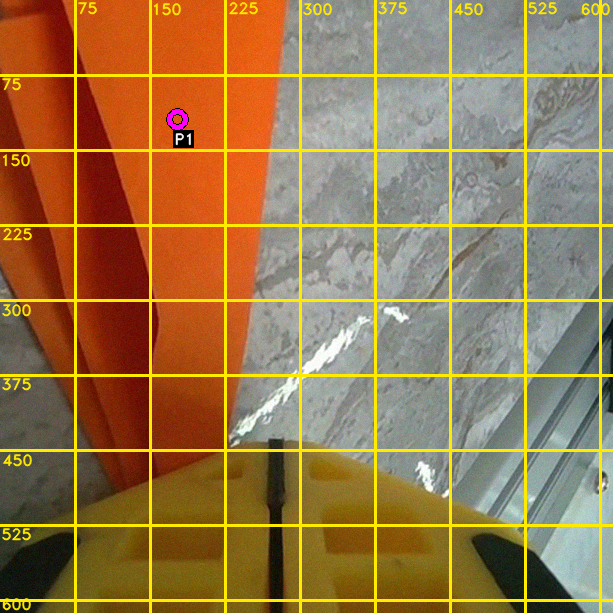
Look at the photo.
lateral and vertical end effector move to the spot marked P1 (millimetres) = 12 to the left / 56 up
